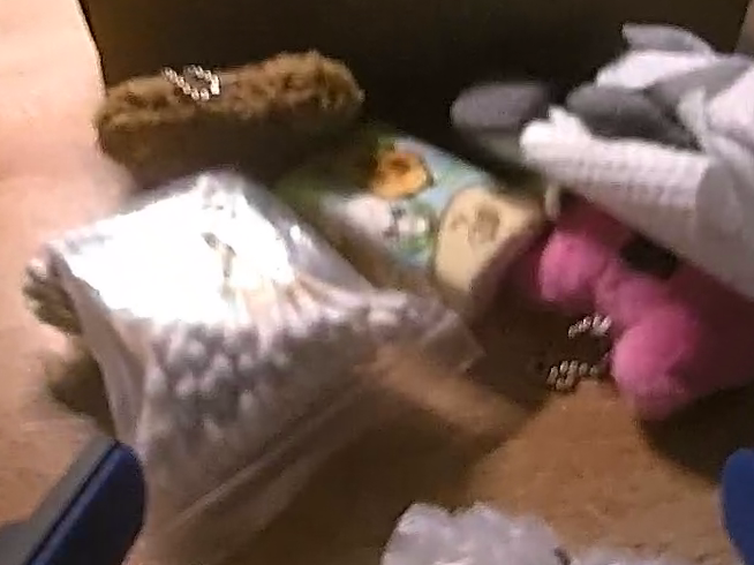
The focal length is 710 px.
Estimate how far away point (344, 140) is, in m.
0.205
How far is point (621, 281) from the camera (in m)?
0.178
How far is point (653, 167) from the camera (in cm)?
16.1
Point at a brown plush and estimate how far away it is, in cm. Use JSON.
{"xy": [276, 108], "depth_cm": 18.7}
